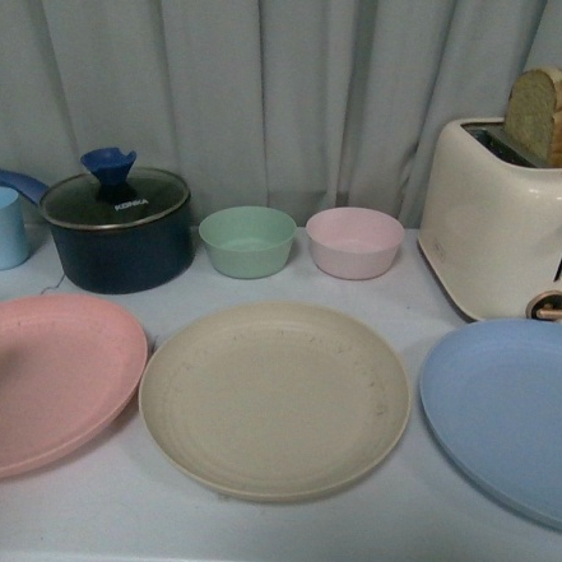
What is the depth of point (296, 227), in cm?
62.2
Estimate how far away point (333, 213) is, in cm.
65.4
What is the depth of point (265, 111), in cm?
59.3
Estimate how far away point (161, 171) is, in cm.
64.0
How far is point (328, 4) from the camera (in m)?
0.520
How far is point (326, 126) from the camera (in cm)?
59.8
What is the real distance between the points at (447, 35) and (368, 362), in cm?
36.7
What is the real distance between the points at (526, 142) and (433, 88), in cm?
12.5
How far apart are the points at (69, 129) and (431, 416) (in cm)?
52.4
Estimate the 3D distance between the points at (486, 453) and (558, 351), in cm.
15.5
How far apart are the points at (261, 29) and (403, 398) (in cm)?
41.7
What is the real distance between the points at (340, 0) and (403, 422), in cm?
42.9
